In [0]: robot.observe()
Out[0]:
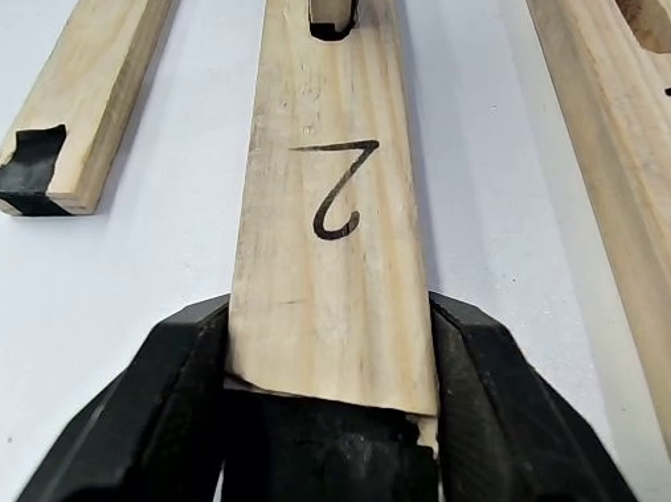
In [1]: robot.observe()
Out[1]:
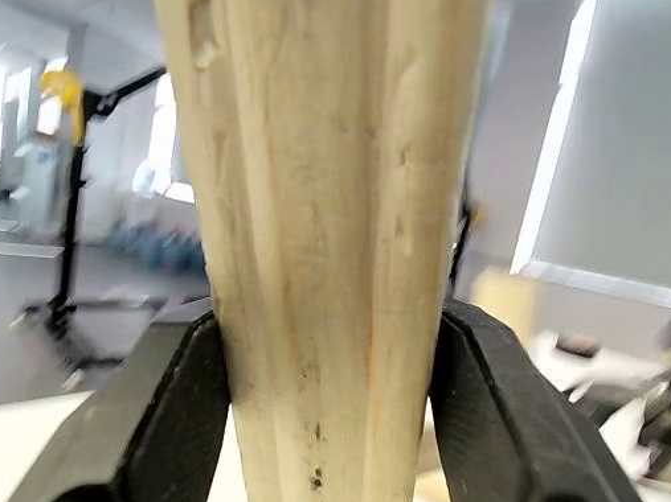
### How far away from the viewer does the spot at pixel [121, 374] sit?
It's 64 millimeters away.

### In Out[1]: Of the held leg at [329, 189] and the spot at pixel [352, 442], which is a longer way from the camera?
The spot at pixel [352, 442], I'd say.

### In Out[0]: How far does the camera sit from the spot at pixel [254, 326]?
I'd say 80 millimeters.

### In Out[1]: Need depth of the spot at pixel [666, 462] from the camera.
Around 209 millimeters.

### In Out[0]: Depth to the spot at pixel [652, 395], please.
That's 90 millimeters.

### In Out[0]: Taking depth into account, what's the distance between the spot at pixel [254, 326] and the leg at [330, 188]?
approx 38 millimeters

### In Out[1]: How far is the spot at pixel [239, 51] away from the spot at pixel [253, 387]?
They're about 60 millimeters apart.

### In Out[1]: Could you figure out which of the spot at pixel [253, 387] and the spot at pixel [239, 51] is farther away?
The spot at pixel [253, 387] is further.

